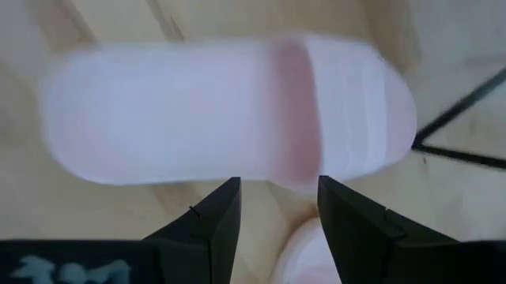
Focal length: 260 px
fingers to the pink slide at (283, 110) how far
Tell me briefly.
The Euclidean distance from the gripper fingertips to the pink slide at (283, 110) is 9.7 cm.

